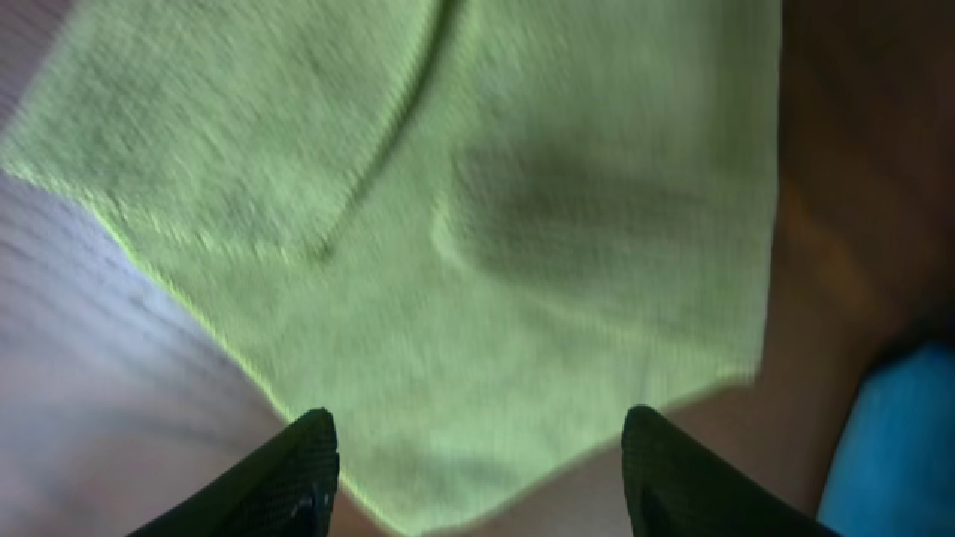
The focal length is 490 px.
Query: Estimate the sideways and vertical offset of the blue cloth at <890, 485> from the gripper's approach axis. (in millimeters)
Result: right: 172mm; down: 94mm
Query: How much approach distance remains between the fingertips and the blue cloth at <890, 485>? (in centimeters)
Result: approximately 7cm
